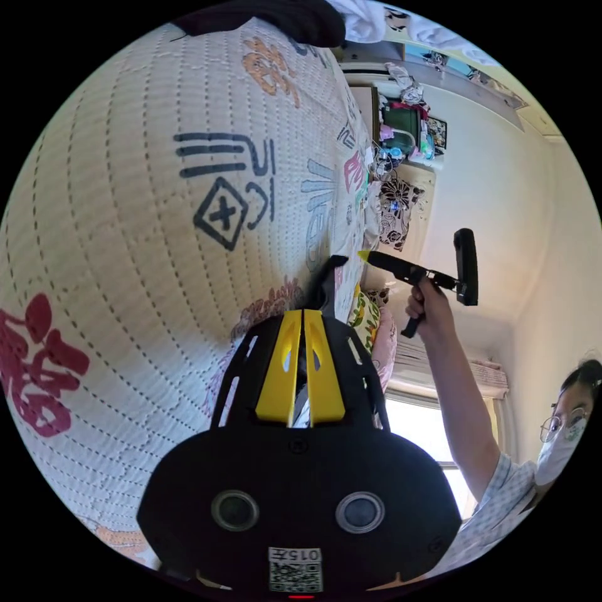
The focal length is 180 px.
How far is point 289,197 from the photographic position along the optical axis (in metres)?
0.130

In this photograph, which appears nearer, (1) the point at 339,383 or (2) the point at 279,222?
(1) the point at 339,383

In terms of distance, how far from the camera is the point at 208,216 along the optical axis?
67mm

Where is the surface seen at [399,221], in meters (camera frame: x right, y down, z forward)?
(0.845, -0.743, 1.307)

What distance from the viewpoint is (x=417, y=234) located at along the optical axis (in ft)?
4.960

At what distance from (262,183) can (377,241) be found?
138.5 cm

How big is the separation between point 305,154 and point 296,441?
0.667 ft

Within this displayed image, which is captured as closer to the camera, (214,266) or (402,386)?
(214,266)

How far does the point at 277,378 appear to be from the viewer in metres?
0.075

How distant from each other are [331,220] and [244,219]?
0.228m

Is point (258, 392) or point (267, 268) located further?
point (267, 268)

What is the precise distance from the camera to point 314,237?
22.2cm

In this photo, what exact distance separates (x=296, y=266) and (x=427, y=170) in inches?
73.21

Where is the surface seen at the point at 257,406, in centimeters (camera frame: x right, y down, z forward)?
(-1.8, 4.0, 6.3)

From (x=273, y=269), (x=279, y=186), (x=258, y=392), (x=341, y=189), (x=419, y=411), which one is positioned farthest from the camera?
(x=419, y=411)

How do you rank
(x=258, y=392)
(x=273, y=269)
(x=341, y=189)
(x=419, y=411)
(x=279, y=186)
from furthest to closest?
1. (x=419, y=411)
2. (x=341, y=189)
3. (x=273, y=269)
4. (x=279, y=186)
5. (x=258, y=392)

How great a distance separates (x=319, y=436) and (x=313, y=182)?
0.704 ft

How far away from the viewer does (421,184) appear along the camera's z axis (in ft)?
3.807

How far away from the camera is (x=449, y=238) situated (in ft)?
4.556

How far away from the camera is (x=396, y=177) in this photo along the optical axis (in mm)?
1131

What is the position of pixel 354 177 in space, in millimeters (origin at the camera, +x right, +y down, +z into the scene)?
(132, -330, 369)

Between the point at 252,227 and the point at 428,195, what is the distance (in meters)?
1.919

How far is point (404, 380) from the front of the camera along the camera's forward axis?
5.294ft
